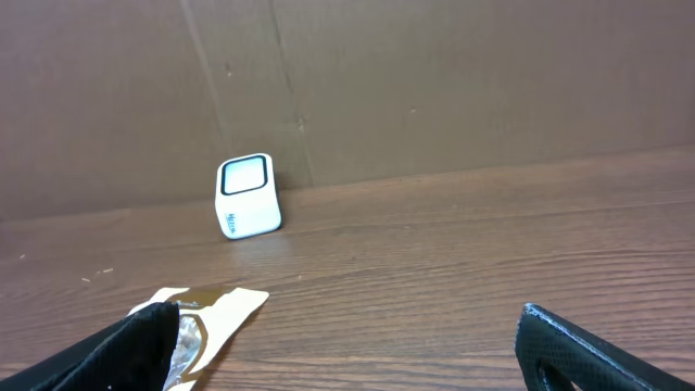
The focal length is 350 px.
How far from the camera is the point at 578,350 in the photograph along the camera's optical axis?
70 mm

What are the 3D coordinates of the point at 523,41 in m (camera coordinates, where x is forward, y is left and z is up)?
(0.525, -0.270, 0.229)

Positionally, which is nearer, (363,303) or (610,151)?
(363,303)

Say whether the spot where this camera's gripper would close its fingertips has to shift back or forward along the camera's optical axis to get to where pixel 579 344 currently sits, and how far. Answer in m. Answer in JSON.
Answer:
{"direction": "back", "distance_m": 0.025}

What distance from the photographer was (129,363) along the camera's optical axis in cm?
7.6

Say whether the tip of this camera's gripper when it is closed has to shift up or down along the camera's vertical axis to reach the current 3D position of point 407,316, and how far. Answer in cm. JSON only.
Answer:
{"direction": "down", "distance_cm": 8.3}

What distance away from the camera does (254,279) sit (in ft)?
1.428

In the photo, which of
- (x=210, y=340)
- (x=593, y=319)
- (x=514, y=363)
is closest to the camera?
(x=514, y=363)

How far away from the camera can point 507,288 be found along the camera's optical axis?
0.347 metres

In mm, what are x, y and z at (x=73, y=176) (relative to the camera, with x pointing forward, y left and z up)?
(734, 570, 37)

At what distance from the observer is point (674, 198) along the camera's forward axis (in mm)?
433

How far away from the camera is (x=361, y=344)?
31.8cm

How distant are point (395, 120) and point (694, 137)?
0.467m

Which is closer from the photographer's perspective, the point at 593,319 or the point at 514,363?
the point at 514,363

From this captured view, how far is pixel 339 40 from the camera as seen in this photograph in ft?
1.829

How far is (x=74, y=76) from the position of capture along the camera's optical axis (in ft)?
2.096

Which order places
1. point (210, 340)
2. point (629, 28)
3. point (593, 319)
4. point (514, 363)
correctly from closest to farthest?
point (514, 363) < point (593, 319) < point (210, 340) < point (629, 28)

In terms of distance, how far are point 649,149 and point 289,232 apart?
59.1 centimetres

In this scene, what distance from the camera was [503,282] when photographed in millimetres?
356

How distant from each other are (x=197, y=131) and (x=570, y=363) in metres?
0.683

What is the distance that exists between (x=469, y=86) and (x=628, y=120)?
25.5 centimetres

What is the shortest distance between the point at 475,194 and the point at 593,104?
0.242 meters

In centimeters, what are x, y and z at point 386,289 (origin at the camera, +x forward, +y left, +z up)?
(37.8, -4.5, -10.2)

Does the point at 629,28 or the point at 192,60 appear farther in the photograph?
the point at 192,60

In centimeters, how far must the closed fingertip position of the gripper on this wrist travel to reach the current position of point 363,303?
28.2

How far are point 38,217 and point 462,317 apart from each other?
92.3 centimetres

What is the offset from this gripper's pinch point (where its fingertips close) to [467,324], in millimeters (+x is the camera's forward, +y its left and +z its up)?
(223, -112, -83)
